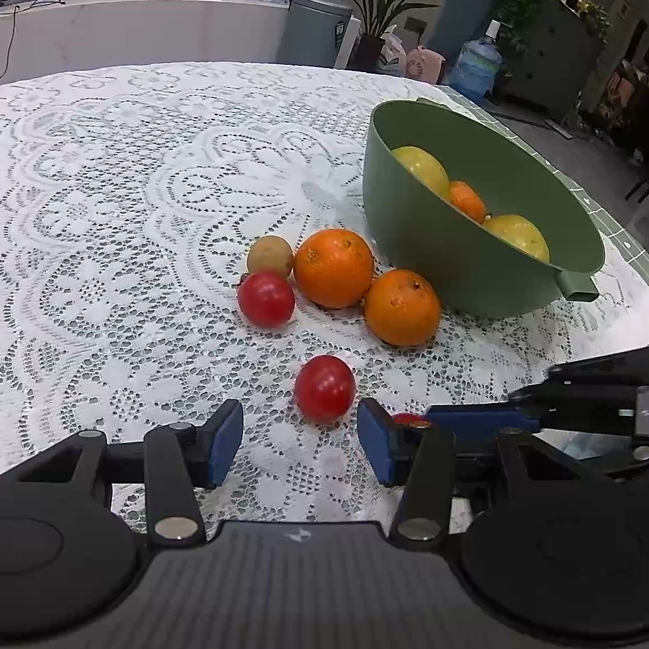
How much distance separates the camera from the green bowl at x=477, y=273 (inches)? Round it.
approx. 8in

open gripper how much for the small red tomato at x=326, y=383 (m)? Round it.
approx. 0.03m

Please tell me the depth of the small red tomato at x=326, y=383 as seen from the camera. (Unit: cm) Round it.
approx. 18cm

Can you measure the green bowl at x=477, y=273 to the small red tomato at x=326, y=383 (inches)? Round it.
approx. 4in

